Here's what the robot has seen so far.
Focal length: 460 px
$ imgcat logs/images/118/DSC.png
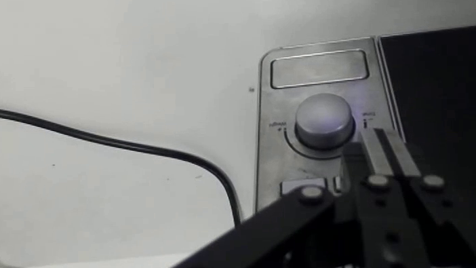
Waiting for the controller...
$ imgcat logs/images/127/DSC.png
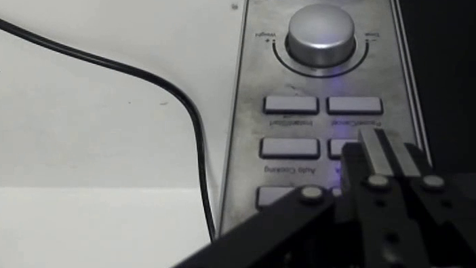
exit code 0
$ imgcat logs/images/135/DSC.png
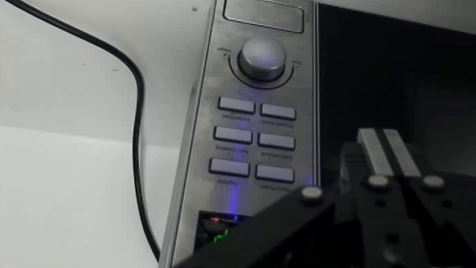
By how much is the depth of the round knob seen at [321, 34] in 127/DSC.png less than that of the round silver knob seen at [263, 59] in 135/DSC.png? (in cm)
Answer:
9.6 cm
